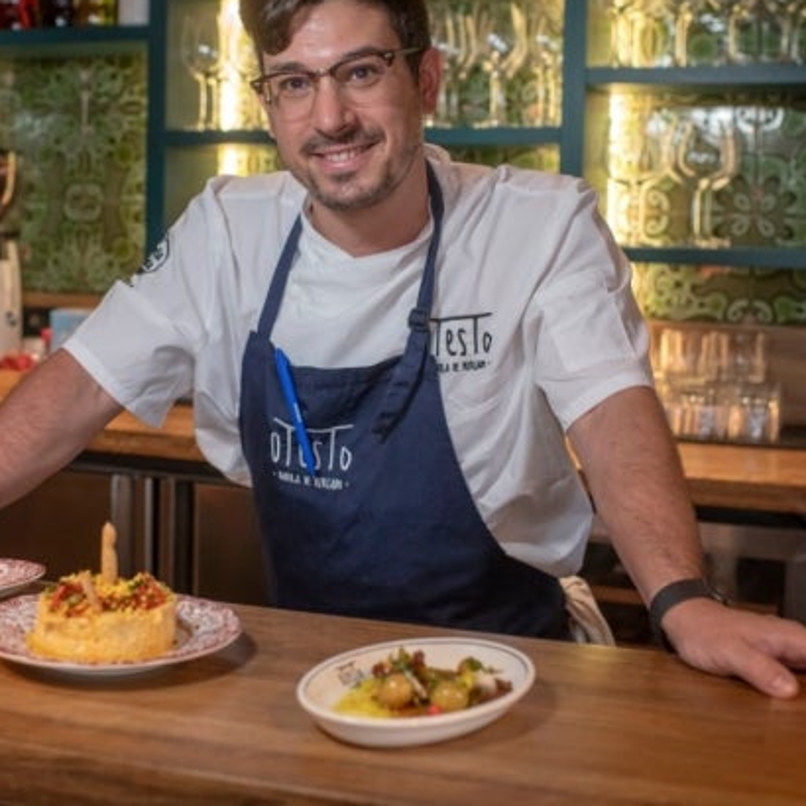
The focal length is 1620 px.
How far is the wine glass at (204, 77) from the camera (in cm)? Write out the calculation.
Endpoints: (194, 11), (212, 128)
Physical span ~ 28.5 cm
Apparent span = sqrt((212 - 194)**2 + (128 - 11)**2) = 118 px
Depth = focal length * physical span / apparent span = 1620 * 28.5 / 118 = 391.3 cm
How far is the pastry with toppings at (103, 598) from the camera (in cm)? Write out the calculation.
Endpoints: (29, 632), (176, 631)
Physical span ~ 13.9 cm
Apparent span = sqrt((176 - 29)**2 + (632 - 631)**2) = 147 px
Depth = focal length * physical span / apparent span = 1620 * 13.9 / 147 = 153.2 cm
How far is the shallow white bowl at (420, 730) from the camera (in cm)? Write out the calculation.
Endpoints: (298, 704), (535, 667)
Physical span ~ 21.0 cm
Apparent span = sqrt((535 - 298)**2 + (704 - 667)**2) = 240 px
Depth = focal length * physical span / apparent span = 1620 * 21.0 / 240 = 141.8 cm
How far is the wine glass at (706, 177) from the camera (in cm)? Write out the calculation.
Endpoints: (711, 118), (711, 247)
Physical span ~ 29.6 cm
Apparent span = 247 - 118 = 129 px
Depth = focal length * physical span / apparent span = 1620 * 29.6 / 129 = 371.7 cm
